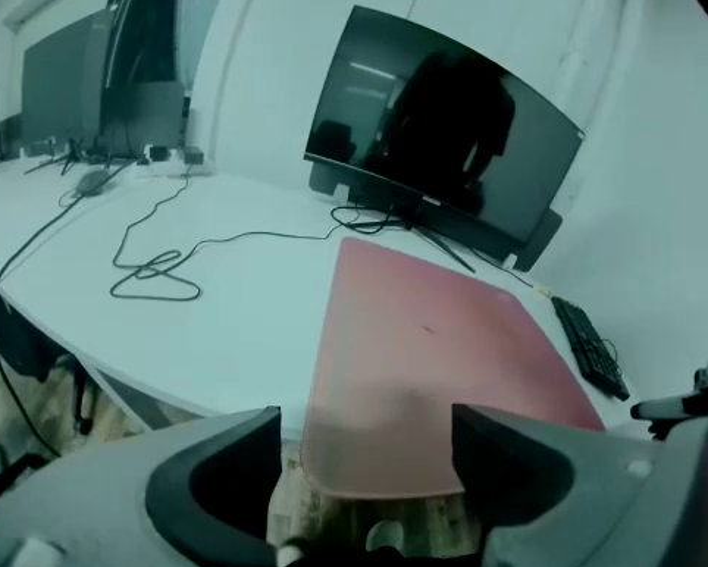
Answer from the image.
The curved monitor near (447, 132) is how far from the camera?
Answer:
Roughly 41.3 centimeters
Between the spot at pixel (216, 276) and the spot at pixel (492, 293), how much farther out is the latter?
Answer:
Roughly 20.5 centimeters
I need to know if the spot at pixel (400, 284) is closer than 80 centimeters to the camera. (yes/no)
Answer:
Yes
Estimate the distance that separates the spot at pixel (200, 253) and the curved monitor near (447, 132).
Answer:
Roughly 51.4 centimeters
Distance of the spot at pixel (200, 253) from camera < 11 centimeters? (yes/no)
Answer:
No
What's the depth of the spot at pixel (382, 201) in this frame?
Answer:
Roughly 60.4 centimeters
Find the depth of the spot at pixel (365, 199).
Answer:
Roughly 60.4 centimeters
